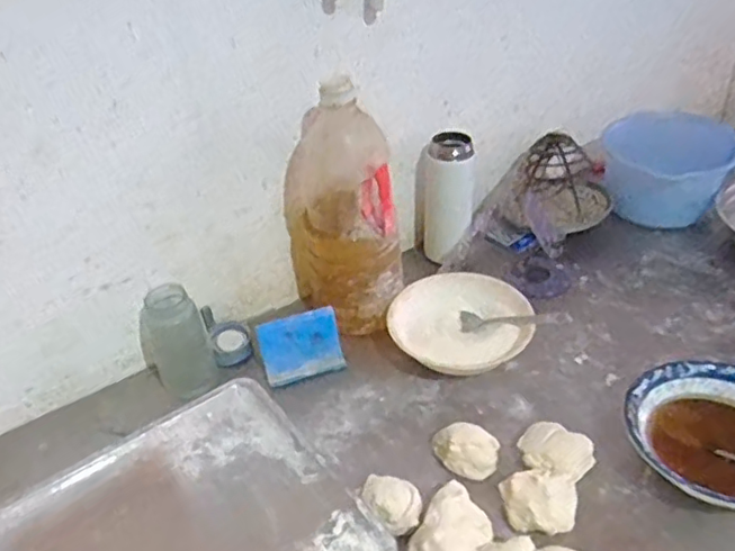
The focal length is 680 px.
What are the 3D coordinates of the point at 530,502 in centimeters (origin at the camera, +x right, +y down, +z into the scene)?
(15.0, 21.0, 63.9)

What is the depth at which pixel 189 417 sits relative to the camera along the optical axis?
65.0 centimetres

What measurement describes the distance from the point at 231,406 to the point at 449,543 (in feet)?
0.791

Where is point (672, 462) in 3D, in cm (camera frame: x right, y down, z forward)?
(29.5, 18.2, 67.8)

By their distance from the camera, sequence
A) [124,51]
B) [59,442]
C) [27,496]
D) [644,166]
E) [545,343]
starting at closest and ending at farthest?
[27,496] < [124,51] < [59,442] < [545,343] < [644,166]

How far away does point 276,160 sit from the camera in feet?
2.711

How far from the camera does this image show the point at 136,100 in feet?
2.274

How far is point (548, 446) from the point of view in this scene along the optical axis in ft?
2.262

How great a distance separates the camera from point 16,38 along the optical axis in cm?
60.6

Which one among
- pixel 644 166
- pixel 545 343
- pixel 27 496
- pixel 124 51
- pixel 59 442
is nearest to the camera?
pixel 27 496

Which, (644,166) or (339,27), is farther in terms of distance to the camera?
(644,166)

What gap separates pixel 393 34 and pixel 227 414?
492mm

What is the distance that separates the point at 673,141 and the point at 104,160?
0.764 metres

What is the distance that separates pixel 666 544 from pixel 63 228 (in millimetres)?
672

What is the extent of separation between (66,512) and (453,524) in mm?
336

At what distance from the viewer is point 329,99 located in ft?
2.385

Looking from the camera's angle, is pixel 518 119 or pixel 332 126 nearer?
pixel 332 126

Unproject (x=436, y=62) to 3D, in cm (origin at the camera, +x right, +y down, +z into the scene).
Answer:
(8.9, -27.8, 89.2)

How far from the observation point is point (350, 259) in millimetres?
812

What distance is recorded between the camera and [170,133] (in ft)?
2.399

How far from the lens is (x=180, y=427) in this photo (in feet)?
2.095

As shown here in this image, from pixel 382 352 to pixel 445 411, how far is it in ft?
0.392

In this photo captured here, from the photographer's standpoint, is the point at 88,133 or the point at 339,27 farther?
the point at 339,27
